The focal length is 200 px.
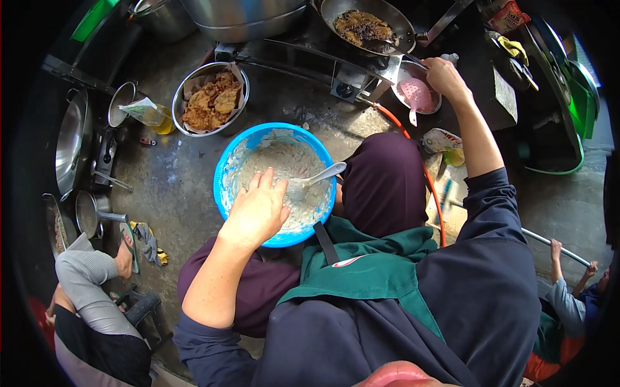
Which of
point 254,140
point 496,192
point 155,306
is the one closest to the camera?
point 496,192

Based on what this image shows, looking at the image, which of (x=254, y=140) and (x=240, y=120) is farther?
(x=240, y=120)

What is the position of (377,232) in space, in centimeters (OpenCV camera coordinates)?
(11.7, 6.4, 36.3)

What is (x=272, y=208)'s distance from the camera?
0.280 meters

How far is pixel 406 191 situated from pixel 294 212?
1.054 ft

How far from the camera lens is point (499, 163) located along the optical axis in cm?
21.6

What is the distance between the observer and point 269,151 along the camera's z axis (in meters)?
0.526

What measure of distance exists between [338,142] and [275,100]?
0.295 meters

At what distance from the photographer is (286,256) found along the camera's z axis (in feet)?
2.453

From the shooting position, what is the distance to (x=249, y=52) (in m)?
0.637

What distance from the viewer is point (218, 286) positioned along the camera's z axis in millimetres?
218

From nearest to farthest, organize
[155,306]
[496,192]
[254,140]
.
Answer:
1. [496,192]
2. [254,140]
3. [155,306]

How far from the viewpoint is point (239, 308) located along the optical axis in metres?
0.285

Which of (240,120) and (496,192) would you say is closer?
(496,192)

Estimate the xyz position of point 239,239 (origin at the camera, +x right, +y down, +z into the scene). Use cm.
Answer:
(-9.7, 5.1, 23.3)

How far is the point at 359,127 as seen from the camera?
0.719 metres

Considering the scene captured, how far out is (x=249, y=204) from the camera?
0.271m

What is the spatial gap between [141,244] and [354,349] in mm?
1017

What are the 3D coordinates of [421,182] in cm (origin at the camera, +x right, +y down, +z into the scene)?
(19.3, -3.0, 32.8)

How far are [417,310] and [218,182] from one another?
462 mm

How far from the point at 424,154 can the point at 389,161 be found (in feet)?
1.948

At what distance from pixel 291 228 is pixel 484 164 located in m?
0.471

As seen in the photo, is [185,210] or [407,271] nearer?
[407,271]
